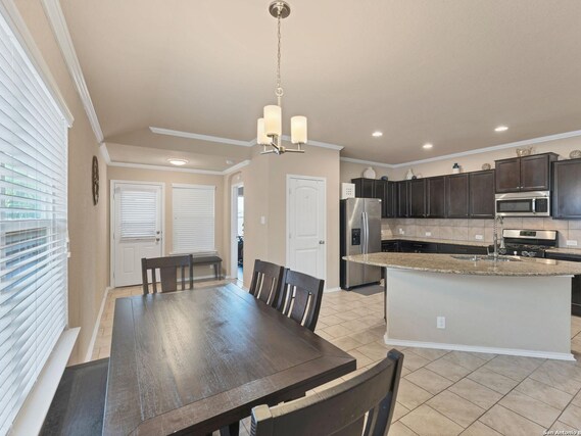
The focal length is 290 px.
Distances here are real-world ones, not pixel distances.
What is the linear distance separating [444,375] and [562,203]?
11.0ft

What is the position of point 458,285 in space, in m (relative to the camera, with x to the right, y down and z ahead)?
(1.72, 0.68, 2.84)

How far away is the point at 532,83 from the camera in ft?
8.49

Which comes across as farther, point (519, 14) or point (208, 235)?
point (208, 235)

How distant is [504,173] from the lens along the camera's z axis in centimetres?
448

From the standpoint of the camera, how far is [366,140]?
4.65 m

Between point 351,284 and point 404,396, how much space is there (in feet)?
9.99

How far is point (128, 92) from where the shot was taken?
2.67 metres

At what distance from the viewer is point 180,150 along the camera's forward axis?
427 cm

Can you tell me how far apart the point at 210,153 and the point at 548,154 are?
5.01 meters

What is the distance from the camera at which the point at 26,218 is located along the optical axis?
4.39 ft

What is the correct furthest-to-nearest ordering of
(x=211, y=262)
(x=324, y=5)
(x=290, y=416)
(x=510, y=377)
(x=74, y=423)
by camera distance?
(x=211, y=262)
(x=510, y=377)
(x=324, y=5)
(x=74, y=423)
(x=290, y=416)

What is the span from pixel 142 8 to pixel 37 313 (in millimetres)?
1681

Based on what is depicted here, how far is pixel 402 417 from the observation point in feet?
6.38

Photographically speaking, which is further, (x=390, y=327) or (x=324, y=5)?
(x=390, y=327)

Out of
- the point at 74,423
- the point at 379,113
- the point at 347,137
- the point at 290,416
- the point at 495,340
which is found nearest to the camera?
the point at 290,416

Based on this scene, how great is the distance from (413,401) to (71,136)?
317 cm

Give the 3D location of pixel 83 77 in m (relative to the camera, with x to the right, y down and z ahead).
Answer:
(-1.57, -1.07, 2.27)

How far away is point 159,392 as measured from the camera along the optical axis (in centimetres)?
106

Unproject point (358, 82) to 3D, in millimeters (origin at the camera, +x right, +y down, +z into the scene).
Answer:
(641, -1263, 2649)

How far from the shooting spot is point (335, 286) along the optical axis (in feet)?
16.9

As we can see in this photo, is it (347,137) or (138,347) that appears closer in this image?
(138,347)

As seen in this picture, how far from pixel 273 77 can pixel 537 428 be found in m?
3.23
